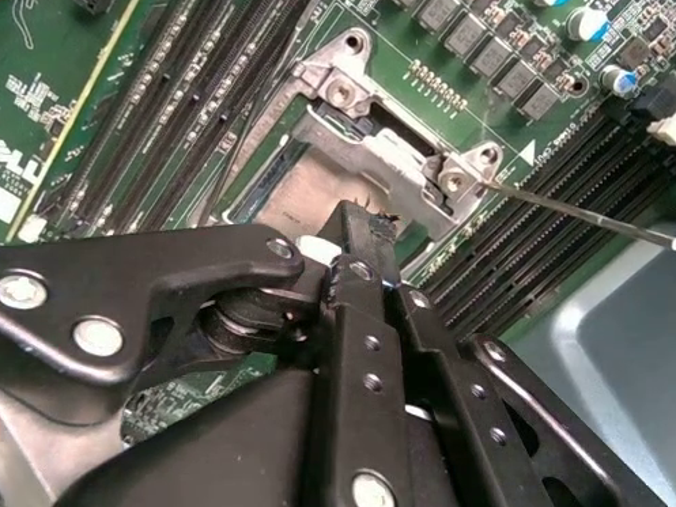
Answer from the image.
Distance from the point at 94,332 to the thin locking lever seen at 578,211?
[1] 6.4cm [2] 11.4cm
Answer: [2]
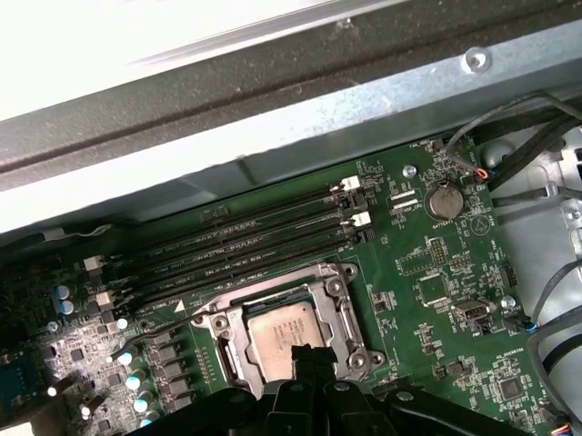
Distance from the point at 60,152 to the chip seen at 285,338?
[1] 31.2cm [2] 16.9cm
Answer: [2]
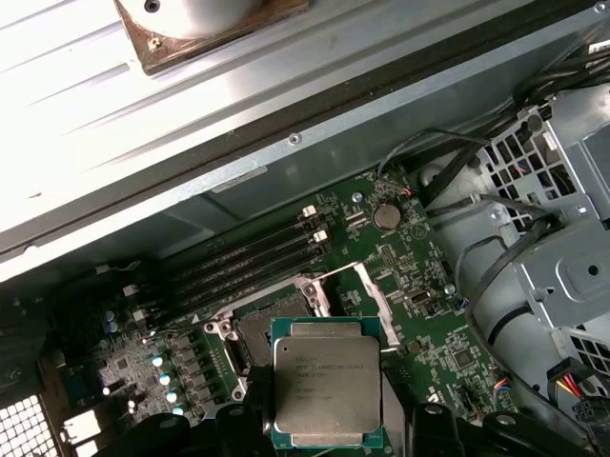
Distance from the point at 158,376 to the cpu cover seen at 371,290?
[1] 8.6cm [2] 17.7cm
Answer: [2]
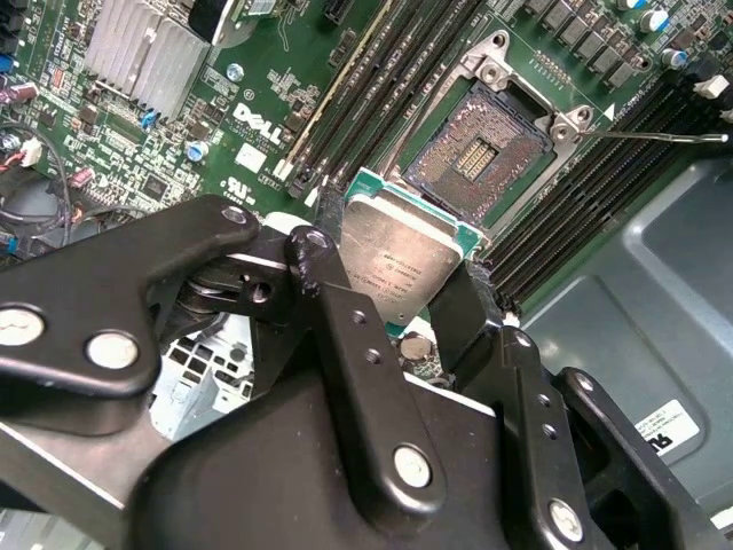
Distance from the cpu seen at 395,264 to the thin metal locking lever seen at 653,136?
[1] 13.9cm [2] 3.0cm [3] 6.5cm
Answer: [1]
